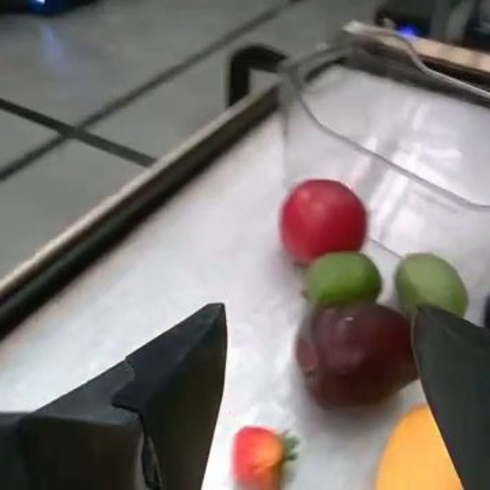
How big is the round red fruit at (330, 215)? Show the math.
Actual span: about 6.4 cm
Edges: (281, 230), (363, 206)
Apparent span = sqrt((363 - 281)^2 + (230 - 206)^2) = 85 px
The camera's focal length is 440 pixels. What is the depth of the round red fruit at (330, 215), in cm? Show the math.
Distance from the camera = focal length * actual span / apparent span = 440 * 6.4 / 85 = 33.1 cm
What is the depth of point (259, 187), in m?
0.423
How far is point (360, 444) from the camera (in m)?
0.265
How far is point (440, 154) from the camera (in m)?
0.477
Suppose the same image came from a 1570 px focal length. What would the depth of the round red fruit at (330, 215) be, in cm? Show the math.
Distance from the camera = focal length * actual span / apparent span = 1570 * 6.4 / 85 = 118.2 cm
